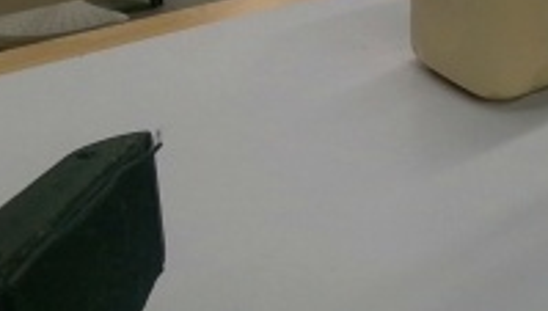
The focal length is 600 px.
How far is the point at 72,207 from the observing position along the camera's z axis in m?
0.076

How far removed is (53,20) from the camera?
1.846 meters

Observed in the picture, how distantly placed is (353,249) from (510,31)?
0.436 feet

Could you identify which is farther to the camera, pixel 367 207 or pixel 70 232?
pixel 367 207

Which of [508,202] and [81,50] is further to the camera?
[81,50]

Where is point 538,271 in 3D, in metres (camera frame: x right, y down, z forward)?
(0.095, 0.042, 0.205)

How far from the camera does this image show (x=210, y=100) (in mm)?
336

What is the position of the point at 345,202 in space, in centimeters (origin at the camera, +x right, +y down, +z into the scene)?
(3.1, 1.9, 25.0)

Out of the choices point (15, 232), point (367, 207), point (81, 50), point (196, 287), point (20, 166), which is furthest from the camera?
point (81, 50)

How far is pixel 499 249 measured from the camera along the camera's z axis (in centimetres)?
21.7

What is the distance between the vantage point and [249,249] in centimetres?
23.5

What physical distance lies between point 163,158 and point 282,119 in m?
0.061

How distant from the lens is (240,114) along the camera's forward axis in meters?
0.319

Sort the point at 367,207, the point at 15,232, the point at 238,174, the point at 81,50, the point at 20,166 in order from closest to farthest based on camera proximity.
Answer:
the point at 15,232 < the point at 367,207 < the point at 238,174 < the point at 20,166 < the point at 81,50

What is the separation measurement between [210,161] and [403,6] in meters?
0.214

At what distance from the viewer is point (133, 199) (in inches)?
3.50

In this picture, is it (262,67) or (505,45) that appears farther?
(262,67)

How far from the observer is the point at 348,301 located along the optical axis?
0.679 ft

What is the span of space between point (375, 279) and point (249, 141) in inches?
4.29

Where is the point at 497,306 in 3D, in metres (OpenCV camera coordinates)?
(0.075, 0.051, 0.196)

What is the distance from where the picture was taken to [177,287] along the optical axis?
22.3 centimetres

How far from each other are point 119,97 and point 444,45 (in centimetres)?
18.1

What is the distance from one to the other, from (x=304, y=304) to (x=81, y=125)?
6.86 inches
